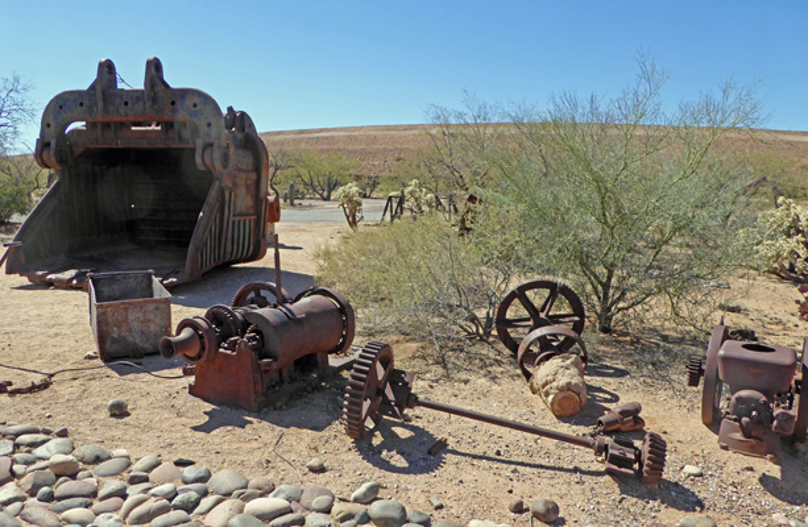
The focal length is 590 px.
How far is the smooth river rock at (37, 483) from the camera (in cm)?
331.1
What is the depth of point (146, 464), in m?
3.50
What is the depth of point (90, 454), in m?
3.60
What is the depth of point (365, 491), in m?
3.22
